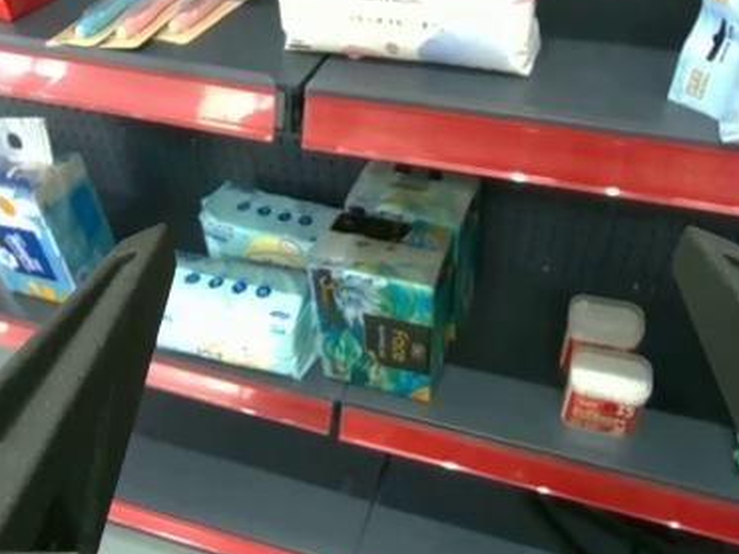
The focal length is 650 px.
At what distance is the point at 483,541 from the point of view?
964mm

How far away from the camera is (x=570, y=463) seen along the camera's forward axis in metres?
0.684

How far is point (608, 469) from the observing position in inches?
26.64

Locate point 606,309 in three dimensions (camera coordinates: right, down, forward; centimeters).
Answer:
(27.0, 3.8, 73.7)

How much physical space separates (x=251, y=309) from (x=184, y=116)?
26.4cm

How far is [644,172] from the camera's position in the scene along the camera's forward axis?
434 mm

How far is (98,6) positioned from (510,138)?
14.60 inches

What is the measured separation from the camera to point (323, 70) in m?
0.503

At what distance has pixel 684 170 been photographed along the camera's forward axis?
42.6 cm

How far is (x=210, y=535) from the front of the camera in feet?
3.141

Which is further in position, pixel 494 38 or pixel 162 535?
pixel 162 535

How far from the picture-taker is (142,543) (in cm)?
106.5

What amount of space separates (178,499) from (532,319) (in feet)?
1.958

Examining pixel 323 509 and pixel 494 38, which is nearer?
pixel 494 38

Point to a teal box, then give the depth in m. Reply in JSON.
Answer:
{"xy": [391, 285], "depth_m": 0.631}

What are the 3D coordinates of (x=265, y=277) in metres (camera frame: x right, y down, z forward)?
(-0.119, 0.002, 0.755)

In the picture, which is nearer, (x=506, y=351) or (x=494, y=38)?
(x=494, y=38)

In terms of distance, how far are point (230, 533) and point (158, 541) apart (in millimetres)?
189
